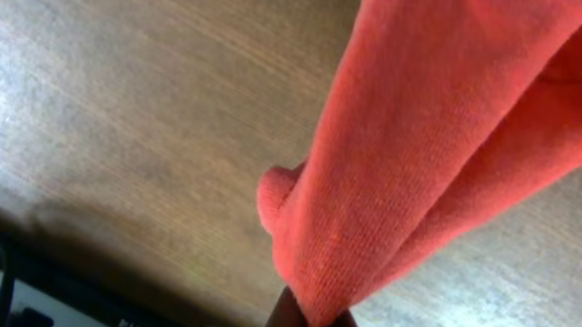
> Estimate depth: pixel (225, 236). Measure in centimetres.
22.9
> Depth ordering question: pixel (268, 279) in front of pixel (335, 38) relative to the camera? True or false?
false
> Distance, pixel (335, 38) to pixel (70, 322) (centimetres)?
18.9
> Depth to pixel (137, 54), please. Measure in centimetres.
20.4
